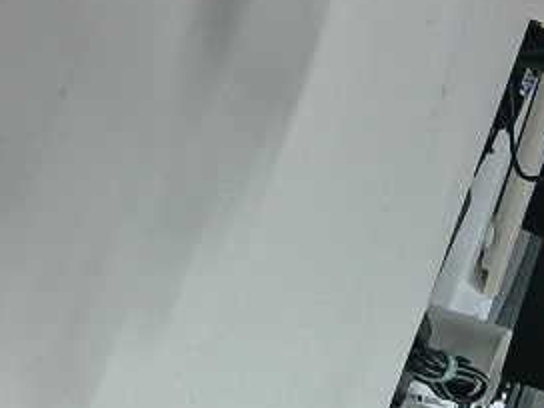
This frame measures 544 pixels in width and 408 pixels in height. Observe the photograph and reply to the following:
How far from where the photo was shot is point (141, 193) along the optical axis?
277 mm

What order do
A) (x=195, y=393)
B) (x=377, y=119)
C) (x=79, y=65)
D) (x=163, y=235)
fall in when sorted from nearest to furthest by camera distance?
(x=79, y=65) < (x=163, y=235) < (x=195, y=393) < (x=377, y=119)

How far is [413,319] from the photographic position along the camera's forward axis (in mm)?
588

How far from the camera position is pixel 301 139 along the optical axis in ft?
1.19

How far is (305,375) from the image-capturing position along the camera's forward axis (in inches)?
17.43

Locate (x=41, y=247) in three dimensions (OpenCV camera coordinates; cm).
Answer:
(-5.7, 1.1, 24.4)

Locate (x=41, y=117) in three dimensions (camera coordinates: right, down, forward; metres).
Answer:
(-0.053, -0.020, 0.232)

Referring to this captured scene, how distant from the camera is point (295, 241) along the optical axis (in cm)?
38.4

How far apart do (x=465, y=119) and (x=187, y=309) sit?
0.29 m

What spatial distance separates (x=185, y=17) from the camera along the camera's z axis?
0.27 metres

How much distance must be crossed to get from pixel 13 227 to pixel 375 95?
21.9 centimetres

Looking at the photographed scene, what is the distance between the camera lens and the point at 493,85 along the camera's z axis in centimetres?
59.1

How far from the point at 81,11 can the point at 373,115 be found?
0.682 ft

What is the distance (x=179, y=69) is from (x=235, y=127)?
0.138ft

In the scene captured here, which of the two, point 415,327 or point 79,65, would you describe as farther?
point 415,327

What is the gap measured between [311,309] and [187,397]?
0.10 m

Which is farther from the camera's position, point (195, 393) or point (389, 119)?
point (389, 119)

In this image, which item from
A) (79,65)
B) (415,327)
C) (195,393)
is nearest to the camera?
(79,65)

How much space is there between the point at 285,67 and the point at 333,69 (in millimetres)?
41

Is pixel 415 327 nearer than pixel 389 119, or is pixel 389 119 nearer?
pixel 389 119

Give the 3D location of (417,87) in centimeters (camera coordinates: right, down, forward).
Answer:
(7.2, -5.8, 46.2)

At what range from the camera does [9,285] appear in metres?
0.24

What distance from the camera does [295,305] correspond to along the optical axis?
0.41 meters
